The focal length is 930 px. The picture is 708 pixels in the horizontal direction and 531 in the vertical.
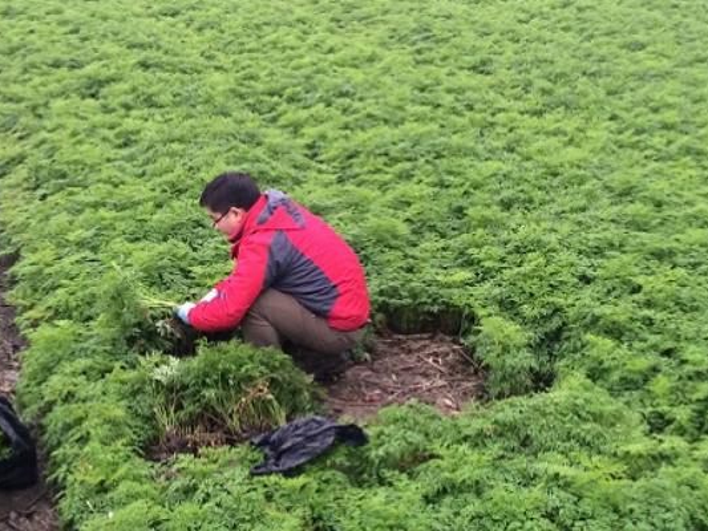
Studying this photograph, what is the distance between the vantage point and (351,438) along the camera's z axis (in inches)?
252

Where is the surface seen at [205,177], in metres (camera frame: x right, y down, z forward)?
(-1.80, -1.07, 11.20)

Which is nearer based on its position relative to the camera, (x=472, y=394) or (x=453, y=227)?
(x=472, y=394)

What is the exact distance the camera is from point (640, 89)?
1399cm

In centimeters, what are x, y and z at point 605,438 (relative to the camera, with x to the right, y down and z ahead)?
(174, 120, 646)

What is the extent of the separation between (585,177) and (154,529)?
7125 mm

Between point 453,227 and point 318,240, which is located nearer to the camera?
point 318,240

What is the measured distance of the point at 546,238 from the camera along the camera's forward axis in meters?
9.48

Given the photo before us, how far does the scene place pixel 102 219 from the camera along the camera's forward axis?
1015 centimetres

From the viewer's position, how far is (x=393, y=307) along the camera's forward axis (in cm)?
870

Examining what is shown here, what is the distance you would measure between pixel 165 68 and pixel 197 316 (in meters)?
8.80

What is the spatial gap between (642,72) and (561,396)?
934 cm

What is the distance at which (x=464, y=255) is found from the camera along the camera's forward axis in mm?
9504

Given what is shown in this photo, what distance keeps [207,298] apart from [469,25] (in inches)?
458

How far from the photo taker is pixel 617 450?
20.7 feet

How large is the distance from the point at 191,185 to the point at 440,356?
13.9 ft

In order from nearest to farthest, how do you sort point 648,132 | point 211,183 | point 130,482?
point 130,482 → point 211,183 → point 648,132

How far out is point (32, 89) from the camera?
14467mm

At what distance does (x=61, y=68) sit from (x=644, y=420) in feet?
39.2

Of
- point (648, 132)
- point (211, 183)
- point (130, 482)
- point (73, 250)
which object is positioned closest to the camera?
point (130, 482)

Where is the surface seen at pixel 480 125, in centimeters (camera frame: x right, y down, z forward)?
(176, -195, 1293)

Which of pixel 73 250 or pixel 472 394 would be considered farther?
pixel 73 250

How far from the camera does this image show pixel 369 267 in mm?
9196
